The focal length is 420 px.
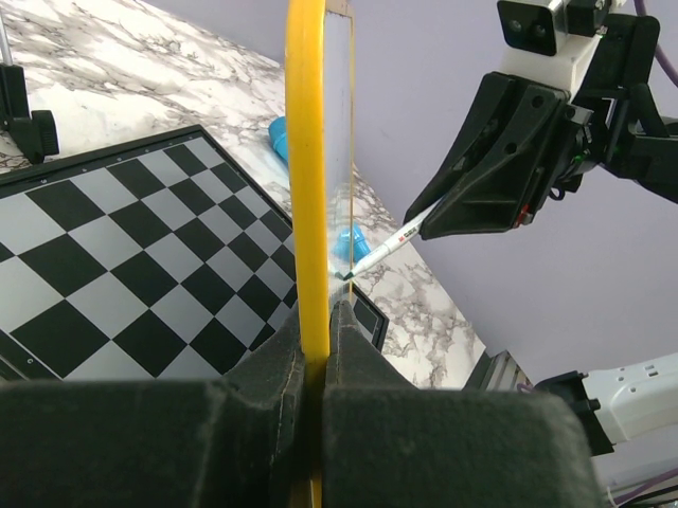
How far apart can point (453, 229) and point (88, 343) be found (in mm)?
239

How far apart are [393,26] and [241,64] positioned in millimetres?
307

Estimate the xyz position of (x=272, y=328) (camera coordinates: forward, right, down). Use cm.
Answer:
(35.2, -5.8, 5.9)

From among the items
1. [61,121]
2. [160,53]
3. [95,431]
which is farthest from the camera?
[160,53]

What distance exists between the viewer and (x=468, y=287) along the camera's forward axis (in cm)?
79.5

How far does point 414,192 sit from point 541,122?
560 millimetres

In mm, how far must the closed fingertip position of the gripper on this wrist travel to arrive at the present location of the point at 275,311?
225

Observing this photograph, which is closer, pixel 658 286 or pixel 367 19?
pixel 658 286

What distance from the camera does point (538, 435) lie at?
0.030 m

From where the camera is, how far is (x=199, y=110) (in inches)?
20.56

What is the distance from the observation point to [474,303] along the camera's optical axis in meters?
0.795

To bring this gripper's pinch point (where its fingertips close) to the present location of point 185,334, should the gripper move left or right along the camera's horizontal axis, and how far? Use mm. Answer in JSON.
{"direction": "left", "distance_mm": 102}

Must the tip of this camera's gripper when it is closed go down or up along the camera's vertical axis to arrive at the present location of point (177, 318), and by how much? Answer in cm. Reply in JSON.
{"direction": "down", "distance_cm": 2.3}

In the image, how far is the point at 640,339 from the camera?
0.676m

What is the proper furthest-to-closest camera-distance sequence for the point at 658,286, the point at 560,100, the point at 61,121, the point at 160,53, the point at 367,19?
1. the point at 367,19
2. the point at 658,286
3. the point at 160,53
4. the point at 61,121
5. the point at 560,100

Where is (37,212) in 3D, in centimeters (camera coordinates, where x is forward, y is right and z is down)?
(26.3, -19.5, -3.0)

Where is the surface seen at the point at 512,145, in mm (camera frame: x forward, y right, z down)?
(274, 113, -75)

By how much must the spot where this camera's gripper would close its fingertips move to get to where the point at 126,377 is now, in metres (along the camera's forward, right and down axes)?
(0.092, -0.120, 0.051)

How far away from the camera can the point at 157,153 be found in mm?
380

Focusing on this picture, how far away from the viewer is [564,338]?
2.393ft

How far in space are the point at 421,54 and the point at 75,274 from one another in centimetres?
72.7

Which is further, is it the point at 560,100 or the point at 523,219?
the point at 523,219

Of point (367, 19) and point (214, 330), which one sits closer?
point (214, 330)

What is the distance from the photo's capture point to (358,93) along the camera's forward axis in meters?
0.849

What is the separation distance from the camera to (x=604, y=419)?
42.6 centimetres

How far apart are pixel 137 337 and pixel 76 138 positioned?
200 mm

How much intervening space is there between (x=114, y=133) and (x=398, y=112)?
0.564 meters
